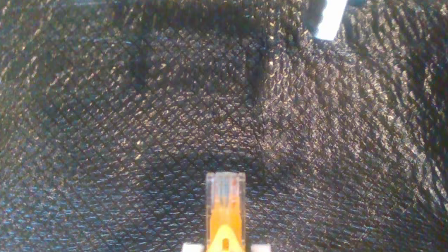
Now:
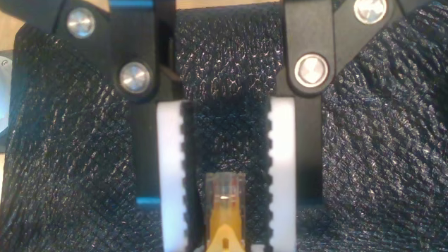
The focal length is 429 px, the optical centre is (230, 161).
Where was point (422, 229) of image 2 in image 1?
[371, 195]
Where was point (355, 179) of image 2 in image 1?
[314, 135]
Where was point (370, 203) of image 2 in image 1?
[325, 162]
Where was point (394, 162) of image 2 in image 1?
[357, 124]
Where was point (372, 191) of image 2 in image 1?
[329, 150]
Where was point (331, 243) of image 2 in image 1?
[279, 196]
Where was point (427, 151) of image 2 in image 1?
[392, 118]
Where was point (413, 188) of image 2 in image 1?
[371, 153]
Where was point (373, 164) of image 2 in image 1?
[336, 122]
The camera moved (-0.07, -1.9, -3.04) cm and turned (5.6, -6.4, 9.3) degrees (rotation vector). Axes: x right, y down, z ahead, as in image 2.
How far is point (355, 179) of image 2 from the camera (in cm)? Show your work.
In image 1: (314, 135)
Lens distortion: small
Corrected for the turn = (314, 135) rotated by (-5.6, 6.4, -9.3) degrees = (363, 159)
Parallax in y = 159 - 179 = -20 px
Pixels from centre = 159 - 161 = -2 px
Depth = (focal length * move down - pixels from centre * move ahead) / parallax = (429 * (-1.9) - (-2) * (-3.04)) / (-20) = (-815.1 - 6.08) / (-20) = -821.18 / (-20) = 41.1 cm
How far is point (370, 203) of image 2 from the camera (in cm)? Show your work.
In image 1: (325, 162)
Lens distortion: small
Corrected for the turn = (325, 162) rotated by (-5.6, 6.4, -9.3) degrees = (379, 185)
Parallax in y = 185 - 203 = -18 px
Pixels from centre = 185 - 161 = 24 px
Depth = (focal length * move down - pixels from centre * move ahead) / parallax = (429 * (-1.9) - 24 * (-3.04)) / (-18) = (-815.1 - (-72.96)) / (-18) = -742.14 / (-18) = 41.2 cm
